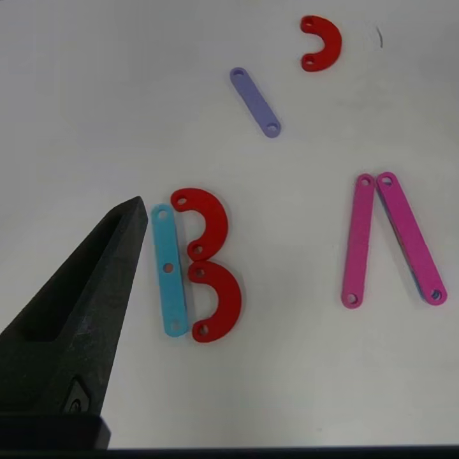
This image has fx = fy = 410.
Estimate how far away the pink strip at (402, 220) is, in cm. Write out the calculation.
Physical size ≈ 13.2 cm
Opposite edges: (382, 173), (439, 304)
Size in pixels = √((439 − 382)² + (304 − 173)²) = 143 px
Distance = focal length × physical size / size in pixels = 410 × 13.2 / 143 = 37.8 cm
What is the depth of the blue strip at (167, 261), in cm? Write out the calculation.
Physical size ≈ 12.0 cm
Opposite edges: (160, 205), (177, 336)
Size in pixels = √((177 − 160)² + (336 − 205)²) = 132 px
Distance = focal length × physical size / size in pixels = 410 × 12.0 / 132 = 37.3 cm
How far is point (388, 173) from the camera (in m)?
0.395
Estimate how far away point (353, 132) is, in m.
0.414
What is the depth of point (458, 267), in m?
0.376
